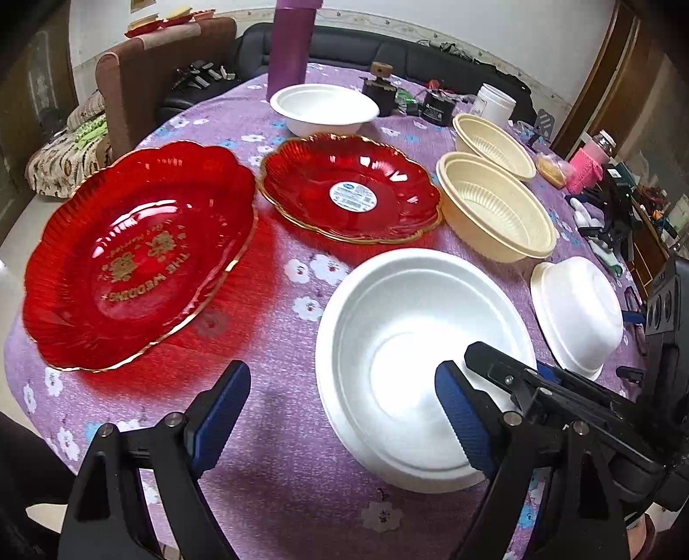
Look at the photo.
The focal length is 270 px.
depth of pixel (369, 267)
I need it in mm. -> 139
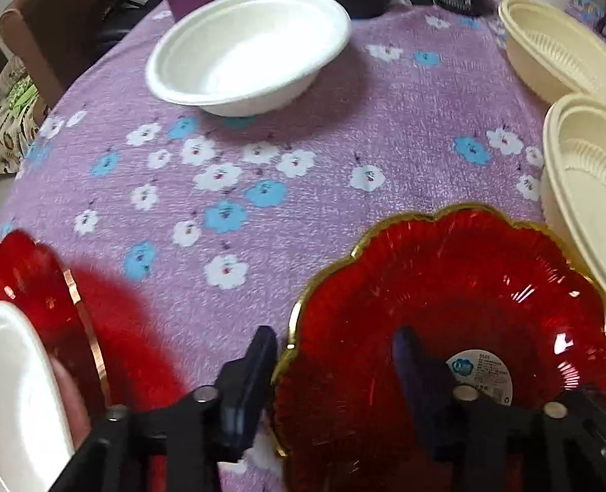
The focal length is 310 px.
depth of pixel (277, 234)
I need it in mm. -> 155
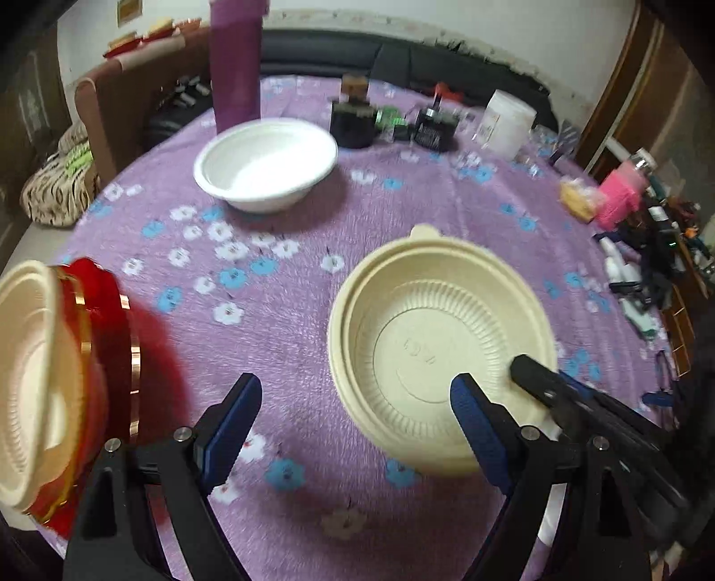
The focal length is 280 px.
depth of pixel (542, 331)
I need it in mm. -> 150
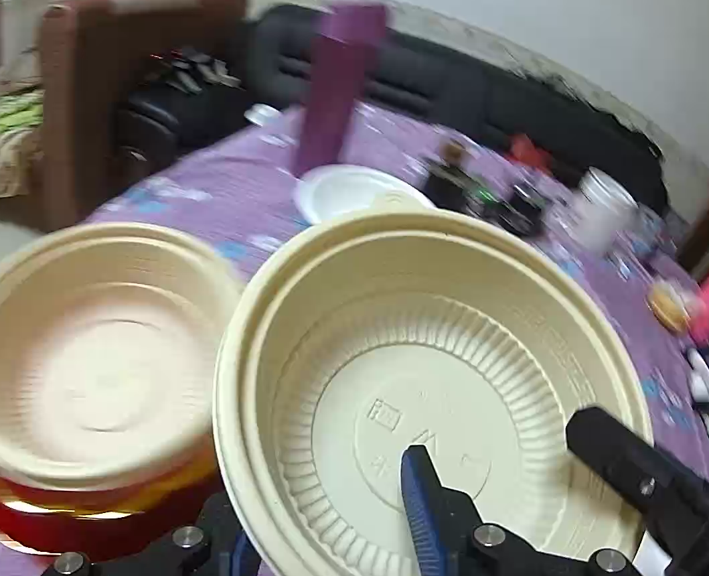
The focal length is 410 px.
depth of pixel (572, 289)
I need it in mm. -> 150
